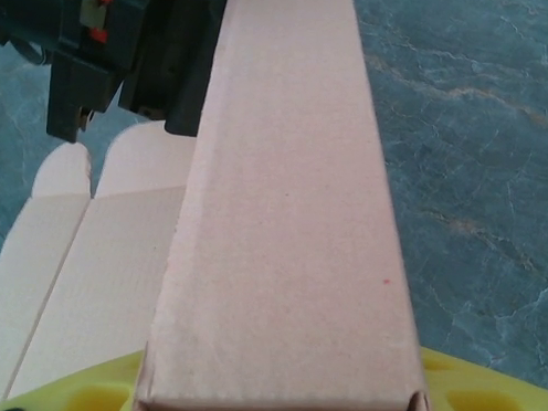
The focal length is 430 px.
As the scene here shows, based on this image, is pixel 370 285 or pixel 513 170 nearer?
pixel 370 285

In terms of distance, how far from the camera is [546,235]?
26.2 cm

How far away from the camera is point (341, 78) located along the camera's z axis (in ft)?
0.334

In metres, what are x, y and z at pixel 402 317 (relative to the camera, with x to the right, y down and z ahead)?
(0.019, 0.017, 0.063)

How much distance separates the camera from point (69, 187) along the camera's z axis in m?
0.248

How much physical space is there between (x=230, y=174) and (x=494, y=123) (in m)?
0.286

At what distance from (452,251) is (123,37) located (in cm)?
23.3

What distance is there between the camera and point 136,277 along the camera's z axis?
0.678 ft

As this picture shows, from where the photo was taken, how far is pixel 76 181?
0.815ft

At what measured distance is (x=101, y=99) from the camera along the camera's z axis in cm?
14.3

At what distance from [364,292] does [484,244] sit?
24.0cm

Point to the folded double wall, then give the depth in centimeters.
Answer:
[288, 214], 7.7 centimeters

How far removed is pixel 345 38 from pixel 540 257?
0.219 m

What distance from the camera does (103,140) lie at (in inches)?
16.81

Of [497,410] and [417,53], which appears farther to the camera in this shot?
[417,53]

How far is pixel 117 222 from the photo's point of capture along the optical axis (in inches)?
8.97

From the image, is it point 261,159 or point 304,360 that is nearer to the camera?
point 304,360

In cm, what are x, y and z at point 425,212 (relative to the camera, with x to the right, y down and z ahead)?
(10.5, 0.5, 29.4)
